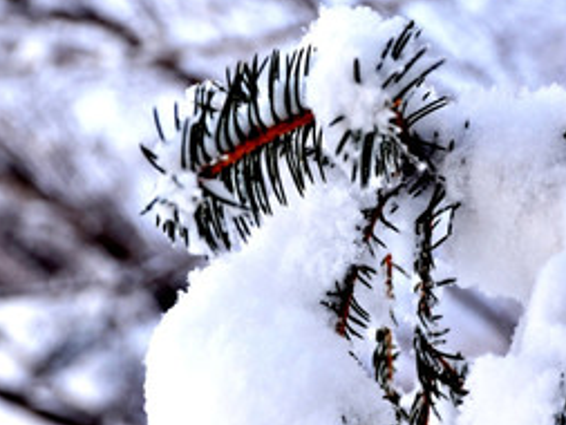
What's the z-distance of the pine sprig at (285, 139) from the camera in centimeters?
Somewhere near 31.9 cm.
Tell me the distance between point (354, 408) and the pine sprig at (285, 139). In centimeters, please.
Just about 7.6 cm.
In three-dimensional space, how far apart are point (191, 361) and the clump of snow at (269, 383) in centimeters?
roughly 2.6 cm
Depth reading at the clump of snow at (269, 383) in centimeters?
30.0 cm from the camera.
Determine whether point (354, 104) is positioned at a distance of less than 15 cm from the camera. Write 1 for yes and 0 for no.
0
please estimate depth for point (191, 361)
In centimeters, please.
Its depth is about 31.2 cm.
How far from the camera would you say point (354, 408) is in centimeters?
Close to 30.6 cm.
